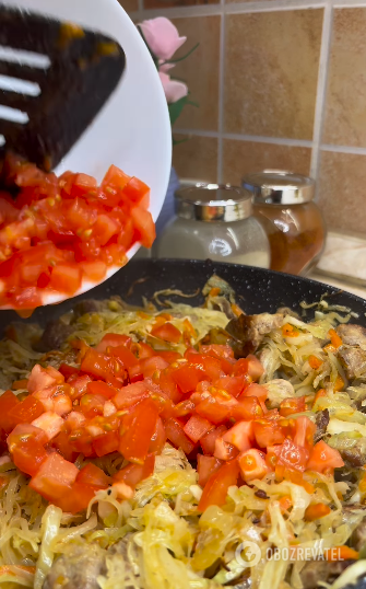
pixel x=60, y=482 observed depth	16.1 inches.
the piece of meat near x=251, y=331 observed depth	19.7 inches.
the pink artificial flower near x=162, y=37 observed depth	24.3 inches.
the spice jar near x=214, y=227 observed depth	22.3 inches.
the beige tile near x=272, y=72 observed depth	25.9 inches.
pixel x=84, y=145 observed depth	19.4 inches.
